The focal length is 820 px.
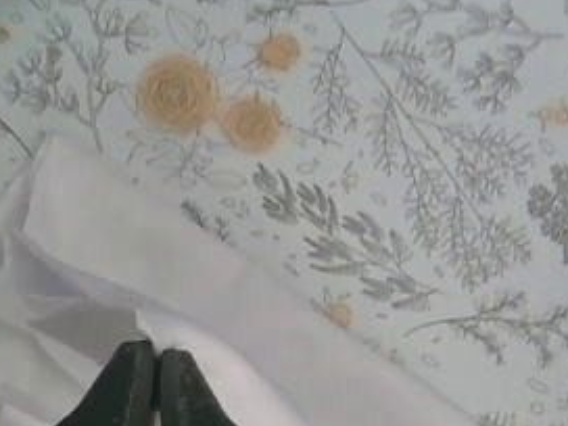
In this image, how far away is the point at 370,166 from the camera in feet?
1.39

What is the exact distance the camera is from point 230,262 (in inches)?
15.90

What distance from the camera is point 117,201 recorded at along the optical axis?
38.9cm

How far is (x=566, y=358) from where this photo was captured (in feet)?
1.41

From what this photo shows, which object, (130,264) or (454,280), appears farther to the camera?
(454,280)

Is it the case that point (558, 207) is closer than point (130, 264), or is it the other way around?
point (130, 264)

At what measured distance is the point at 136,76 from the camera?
1.342 ft

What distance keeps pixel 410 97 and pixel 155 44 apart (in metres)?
0.13

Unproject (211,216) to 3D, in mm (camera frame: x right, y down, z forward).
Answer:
(-36, 2, 408)

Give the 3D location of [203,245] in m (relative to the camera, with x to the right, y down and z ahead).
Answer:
(-0.040, 0.016, 0.402)

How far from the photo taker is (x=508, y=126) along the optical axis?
1.429 ft

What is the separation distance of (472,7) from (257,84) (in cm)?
11.6

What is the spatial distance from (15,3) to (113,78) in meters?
0.06

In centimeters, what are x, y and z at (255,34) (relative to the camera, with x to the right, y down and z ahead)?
(-1.5, -8.9, 42.0)

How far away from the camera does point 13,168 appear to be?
1.297 ft

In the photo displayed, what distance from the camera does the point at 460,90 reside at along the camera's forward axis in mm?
433

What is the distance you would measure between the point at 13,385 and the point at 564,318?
276mm

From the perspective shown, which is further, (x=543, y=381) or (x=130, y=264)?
(x=543, y=381)

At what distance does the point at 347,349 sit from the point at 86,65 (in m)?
0.19

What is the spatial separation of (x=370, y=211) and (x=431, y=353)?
77 millimetres

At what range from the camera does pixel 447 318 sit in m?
0.42
